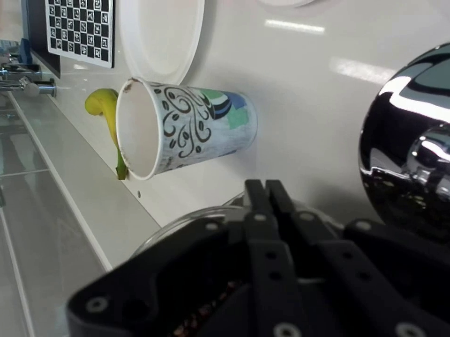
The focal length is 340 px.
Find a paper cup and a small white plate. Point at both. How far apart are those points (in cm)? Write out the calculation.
Paper cup: at (185, 125), depth ≈ 27.0 cm
Small white plate: at (160, 22), depth ≈ 45.3 cm
Offset across the image ≈ 16.5 cm
Depth offset = 45.3 - 27.0 = 18.3 cm
Total distance = √(offset across the image² + depth offset²) = √(16.5² + 18.3²) = 24.6 cm
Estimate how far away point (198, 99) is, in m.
0.286
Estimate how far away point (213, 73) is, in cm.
37.8
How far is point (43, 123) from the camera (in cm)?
84.0
